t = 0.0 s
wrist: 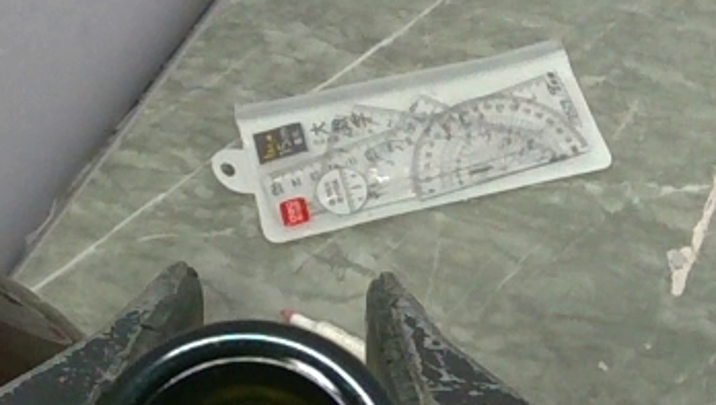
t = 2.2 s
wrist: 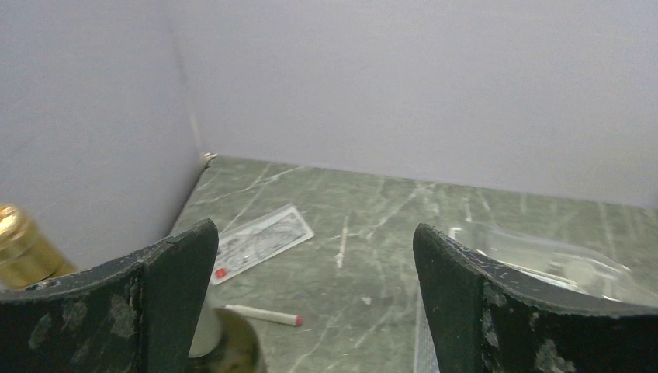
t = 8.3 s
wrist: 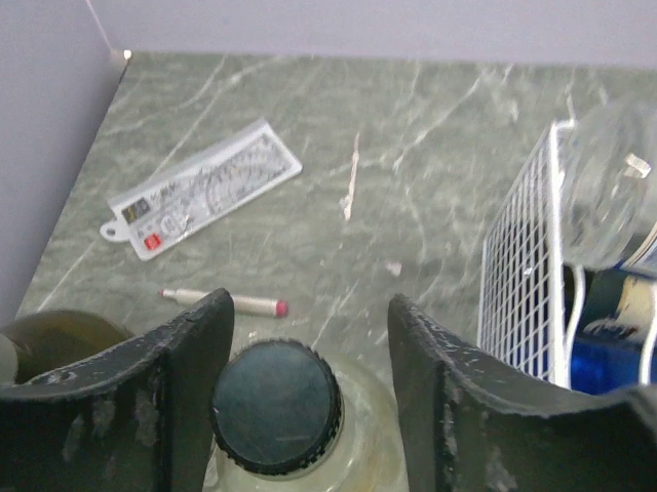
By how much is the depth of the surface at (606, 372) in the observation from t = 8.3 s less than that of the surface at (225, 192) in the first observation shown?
0.17 meters.
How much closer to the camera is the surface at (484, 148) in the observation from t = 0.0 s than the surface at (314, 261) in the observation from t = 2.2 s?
0.08 meters.
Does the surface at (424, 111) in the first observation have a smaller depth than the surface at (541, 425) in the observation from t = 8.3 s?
No.
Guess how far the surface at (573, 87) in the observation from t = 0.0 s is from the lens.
Approx. 0.47 meters.
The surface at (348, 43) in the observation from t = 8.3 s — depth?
Approx. 0.51 meters.
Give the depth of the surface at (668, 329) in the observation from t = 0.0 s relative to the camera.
Approx. 0.40 meters.
